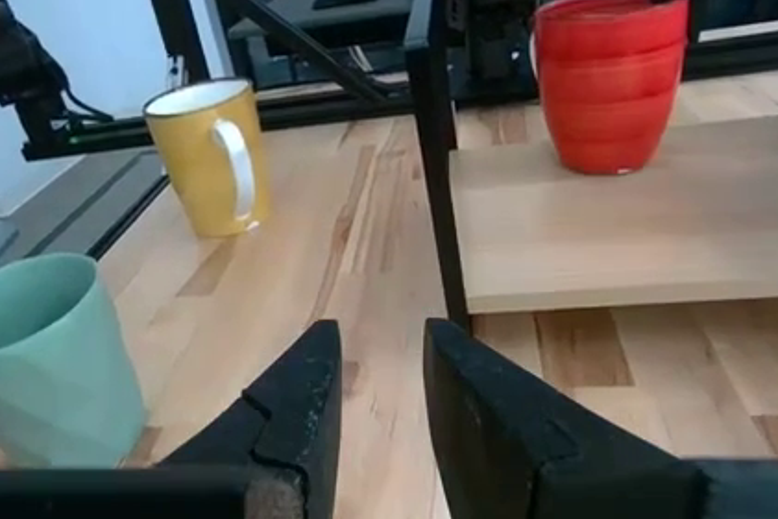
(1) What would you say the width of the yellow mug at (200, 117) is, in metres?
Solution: About 0.081 m.
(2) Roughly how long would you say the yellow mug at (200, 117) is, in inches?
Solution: About 5.3 in.
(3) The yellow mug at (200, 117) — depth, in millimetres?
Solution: About 461 mm.
